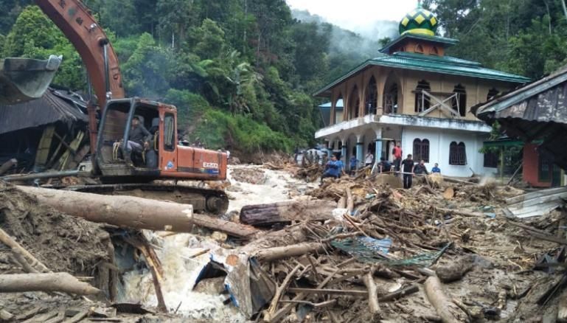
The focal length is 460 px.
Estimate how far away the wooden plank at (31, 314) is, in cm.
428.5
